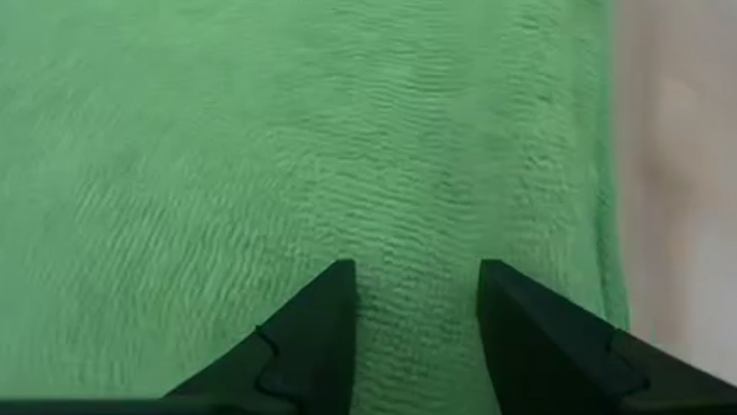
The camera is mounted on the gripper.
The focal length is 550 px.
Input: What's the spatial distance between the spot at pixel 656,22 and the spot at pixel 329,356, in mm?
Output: Approximately 151mm.
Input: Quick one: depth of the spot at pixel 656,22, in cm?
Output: Looks like 16.4cm.
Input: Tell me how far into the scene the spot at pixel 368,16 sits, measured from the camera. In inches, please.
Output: The camera is 5.8in from the spot at pixel 368,16.
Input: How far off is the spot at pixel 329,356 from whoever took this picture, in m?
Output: 0.072m.
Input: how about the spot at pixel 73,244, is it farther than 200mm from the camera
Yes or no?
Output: No
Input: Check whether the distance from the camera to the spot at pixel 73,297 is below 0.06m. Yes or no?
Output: No
